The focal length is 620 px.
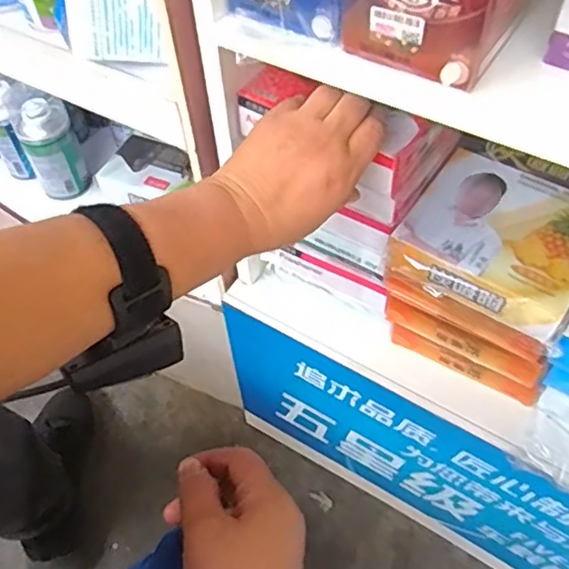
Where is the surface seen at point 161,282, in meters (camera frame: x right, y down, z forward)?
(-0.065, -0.001, 0.324)

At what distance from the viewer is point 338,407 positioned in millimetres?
646

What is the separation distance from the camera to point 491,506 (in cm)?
60.7

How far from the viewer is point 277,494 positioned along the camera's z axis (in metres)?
0.32

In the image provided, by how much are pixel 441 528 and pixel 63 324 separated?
62.0cm

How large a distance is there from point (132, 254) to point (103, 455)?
0.56 meters

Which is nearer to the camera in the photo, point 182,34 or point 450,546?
point 182,34

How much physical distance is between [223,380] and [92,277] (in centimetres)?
61.2

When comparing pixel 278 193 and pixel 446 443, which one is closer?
pixel 278 193

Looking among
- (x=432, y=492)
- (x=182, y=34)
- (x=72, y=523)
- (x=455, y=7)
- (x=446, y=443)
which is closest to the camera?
(x=455, y=7)

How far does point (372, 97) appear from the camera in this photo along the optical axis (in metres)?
0.39

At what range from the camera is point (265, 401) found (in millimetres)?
749

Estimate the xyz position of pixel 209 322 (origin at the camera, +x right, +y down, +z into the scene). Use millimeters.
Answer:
(-109, 56, 888)

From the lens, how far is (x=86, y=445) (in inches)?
31.75

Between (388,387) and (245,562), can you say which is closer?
(245,562)

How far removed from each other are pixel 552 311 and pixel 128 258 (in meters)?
0.28

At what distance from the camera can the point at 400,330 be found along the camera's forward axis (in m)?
0.56

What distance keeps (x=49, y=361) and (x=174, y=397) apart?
59.4 centimetres

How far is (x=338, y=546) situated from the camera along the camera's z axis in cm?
75.1

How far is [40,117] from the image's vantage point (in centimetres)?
71.5

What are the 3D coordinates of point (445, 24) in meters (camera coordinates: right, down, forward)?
(0.085, -0.138, 0.343)

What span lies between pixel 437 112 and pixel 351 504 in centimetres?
55.0

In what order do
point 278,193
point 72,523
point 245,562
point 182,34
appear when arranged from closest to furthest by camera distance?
point 245,562, point 278,193, point 182,34, point 72,523
